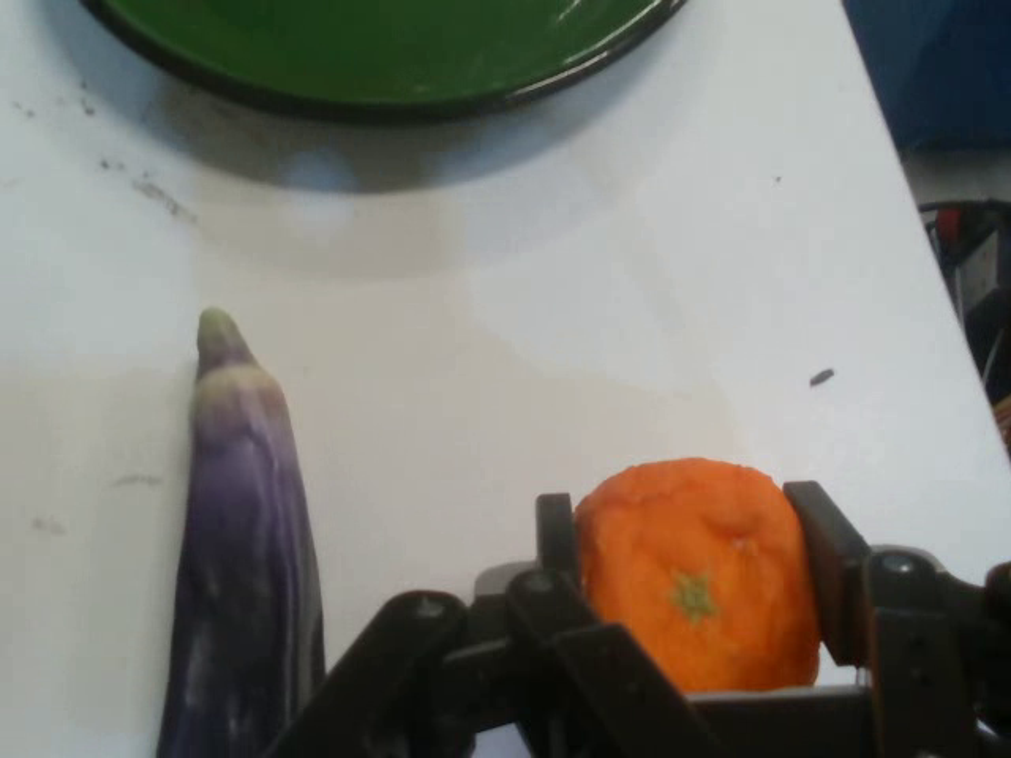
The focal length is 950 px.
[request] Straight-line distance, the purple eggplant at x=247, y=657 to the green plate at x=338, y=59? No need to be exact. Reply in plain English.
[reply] Estimated: 186 mm.
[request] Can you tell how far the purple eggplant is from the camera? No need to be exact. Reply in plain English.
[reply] It's about 206 mm away.
